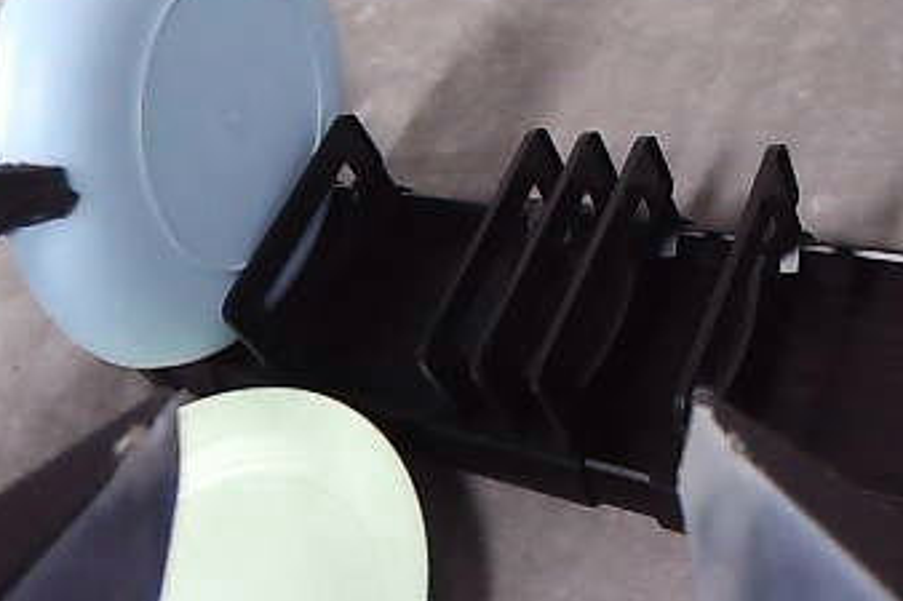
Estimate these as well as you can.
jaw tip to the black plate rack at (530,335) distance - 0.276 metres.
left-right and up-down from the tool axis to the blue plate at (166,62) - Left 0.092 metres and down 0.037 metres.
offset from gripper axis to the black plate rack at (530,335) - Right 0.033 metres and down 0.120 metres.
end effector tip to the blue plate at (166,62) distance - 0.307 metres.
